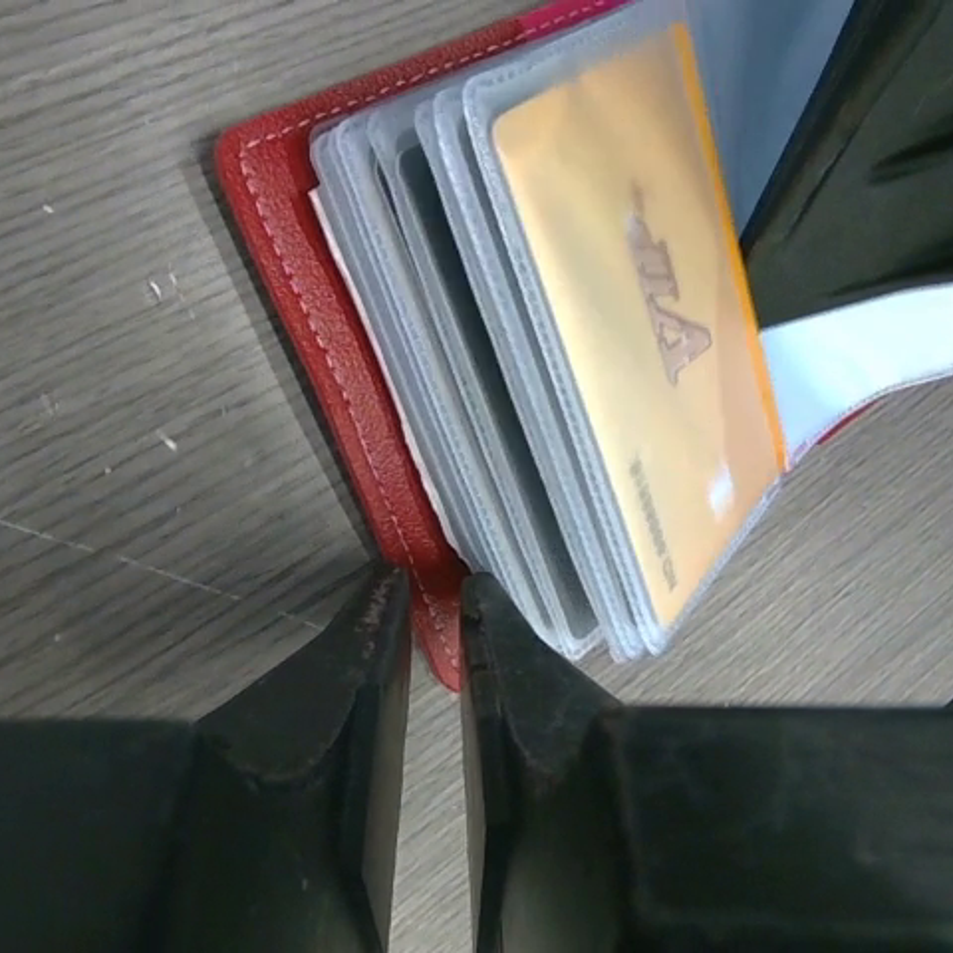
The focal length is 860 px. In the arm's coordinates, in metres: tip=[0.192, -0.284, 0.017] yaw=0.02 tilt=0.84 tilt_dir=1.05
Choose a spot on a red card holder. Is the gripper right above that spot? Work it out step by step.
Red card holder: at (267, 173)
Going straight down, the gripper lands at: (416, 577)
Gap right in the image: about -0.028 m
Gap up in the image: about 0.067 m
Image right, in the arm's axes = (cos(yaw), sin(yaw)) = (cos(0.02), sin(0.02)) = (1.000, 0.020)
Image up, in the arm's axes = (-sin(yaw), cos(yaw)) = (-0.020, 1.000)
Move = gap right * image right + gap up * image up = -0.028 * (1.000, 0.020) + 0.067 * (-0.020, 1.000) = (-0.029, 0.066) m
Goal = tip + move = (0.192, -0.284) + (-0.029, 0.066) = (0.163, -0.218) m
Distance to move = sqrt((-0.029)^2 + 0.066^2) = 0.072 m
Lined up (within 0.02 m)? 0.072 >= 0.02, so no
